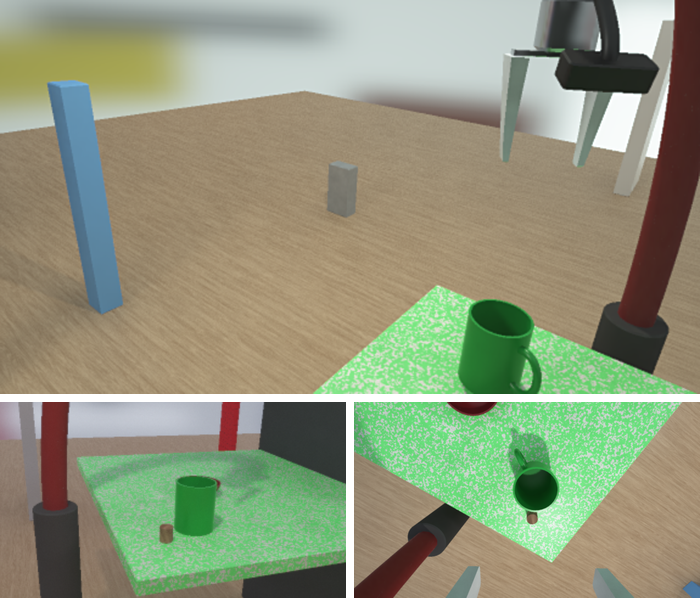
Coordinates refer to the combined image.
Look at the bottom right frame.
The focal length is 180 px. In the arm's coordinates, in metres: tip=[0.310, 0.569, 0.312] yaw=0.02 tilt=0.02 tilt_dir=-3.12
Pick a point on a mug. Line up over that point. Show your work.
Mug: at (534, 485)
Where the gripper would land: (530, 480)
Offset right in the picture ~ 0.009 m
Offset up in the picture ~ -0.011 m
Picture right, in the arm's axes = (cos(yaw), sin(yaw)) = (cos(0.02), sin(0.02)) = (1.000, 0.020)
Picture up, in the arm's axes = (-sin(yaw), cos(yaw)) = (-0.020, 1.000)
Move = offset right * picture right + offset up * picture up = 0.009 * (1.000, 0.020) + (-0.011) * (-0.020, 1.000) = (0.009, -0.011) m
Goal = tip + move = (0.310, 0.569) + (0.009, -0.011) = (0.319, 0.558) m
Distance to move = sqrt(0.009**2 + (-0.011)**2) = 0.014 m
Lined up before moving (within 0.02 m)? 0.014 < 0.02, so yes
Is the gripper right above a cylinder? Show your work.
Cylinder: at (532, 517)
Where the gripper would land: (530, 480)
Offset right in the picture ~ 0.005 m
Offset up in the picture ~ -0.077 m
Picture right, in the arm's axes = (cos(yaw), sin(yaw)) = (cos(0.02), sin(0.02)) = (1.000, 0.020)
Picture up, in the arm's axes = (-sin(yaw), cos(yaw)) = (-0.020, 1.000)
Move = offset right * picture right + offset up * picture up = 0.005 * (1.000, 0.020) + (-0.077) * (-0.020, 1.000) = (0.007, -0.077) m
Goal = tip + move = (0.310, 0.569) + (0.007, -0.077) = (0.317, 0.492) m
Distance to move = sqrt(0.007**2 + (-0.077)**2) = 0.077 m
Lined up (within 0.02 m)? 0.077 >= 0.02, so no
